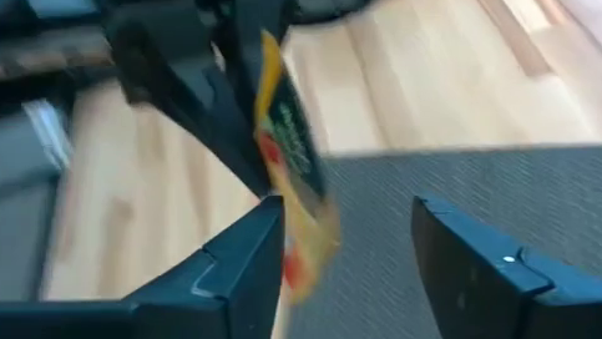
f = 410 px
Estimate the distance between the camera and the spot at x=185, y=106. (Unit: millimetres)
The camera is 152 millimeters from the spot at x=185, y=106.
Estimate the distance between the camera and the spot at x=567, y=155. (Unit: millimetres)
The camera is 322 millimeters from the spot at x=567, y=155.
Estimate the distance between the camera and the spot at x=72, y=137. (Unit: millimetres)
The camera is 529 millimeters from the spot at x=72, y=137.
Estimate the distance between the camera and the spot at x=109, y=278. (Unit: millimetres)
The camera is 409 millimeters from the spot at x=109, y=278.
Estimate the distance between the camera and the spot at x=390, y=319. (Unit: millimetres)
The camera is 310 millimeters from the spot at x=390, y=319.
Estimate the distance between the camera and the spot at x=358, y=49. (Unit: millimetres)
The camera is 447 millimeters from the spot at x=358, y=49.
How far from the camera would you say the spot at x=253, y=248 is (millimetres)?
75 millimeters.
